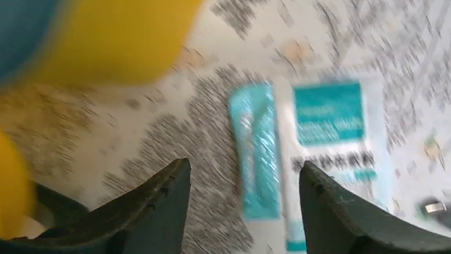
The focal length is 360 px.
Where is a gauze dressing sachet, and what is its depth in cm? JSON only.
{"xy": [330, 114], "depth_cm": 19.3}
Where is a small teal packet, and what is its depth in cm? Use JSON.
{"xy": [252, 103], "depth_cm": 19.5}
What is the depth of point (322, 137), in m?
0.194
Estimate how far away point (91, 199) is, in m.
0.204
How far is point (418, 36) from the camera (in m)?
0.190
